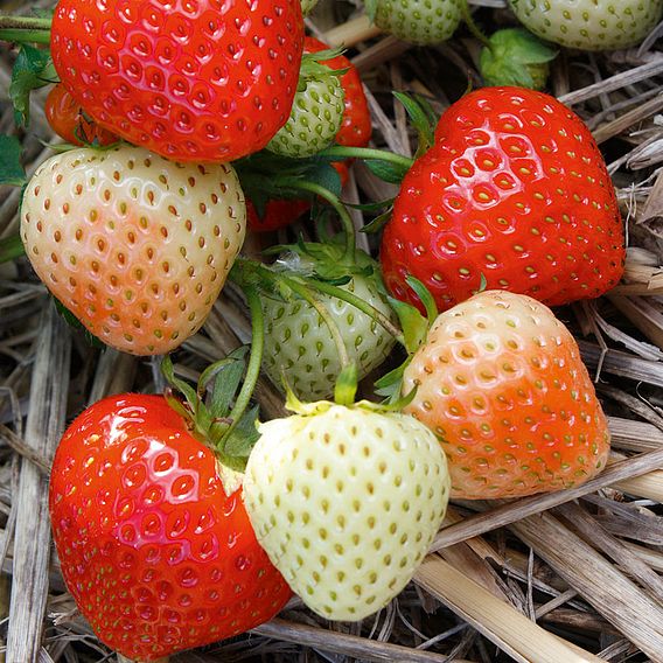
Question: how far away is the strawberry @ (154,532) from the camera in this shot
Answer: I'd say 22.1 cm.

Question: Compute the depth of the spot at (131,364) in camera coordinates.
Answer: It's about 27.6 cm away.

Question: How far into the scene is the unripe green strawberry @ (133,241), counting from the camera?
Answer: Its depth is about 22.0 cm.

Question: Quick one: depth of the green stem @ (252,358)?
Answer: 23.0 cm or so.

Question: how far is it the strawberry @ (154,532) to the unripe green strawberry @ (133,241)
Answer: ~4.1 cm

Question: does the camera sit more than 47 cm from the spot at (630,532)
Answer: No

Question: Can you estimate how far the green stem @ (252,358) is from the spot at (630,532)?
Answer: Approximately 6.5 cm.

